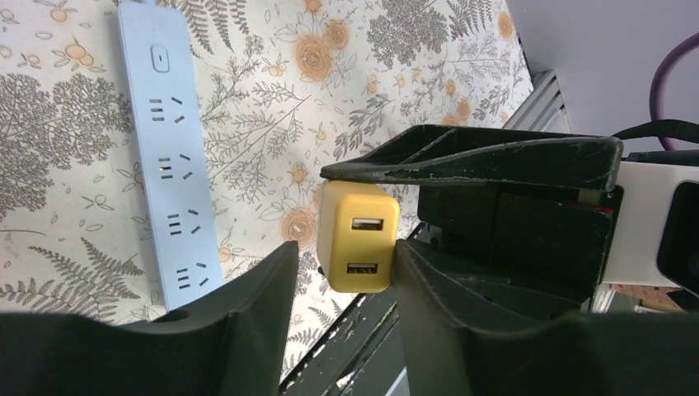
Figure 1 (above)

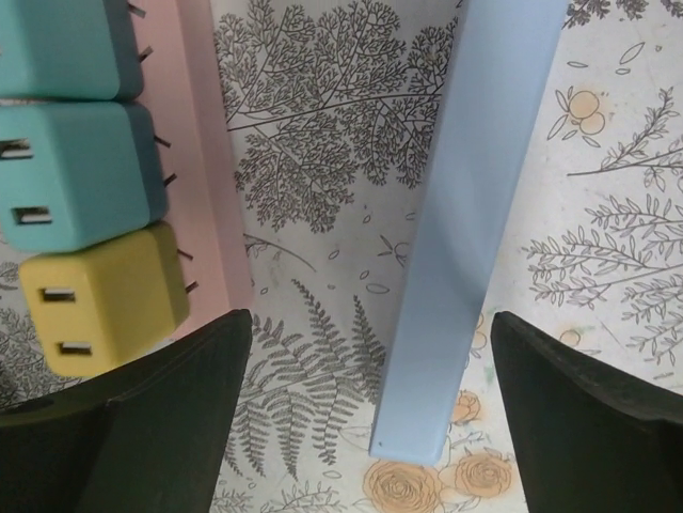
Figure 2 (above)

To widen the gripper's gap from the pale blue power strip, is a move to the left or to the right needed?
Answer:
left
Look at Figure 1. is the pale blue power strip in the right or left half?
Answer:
left
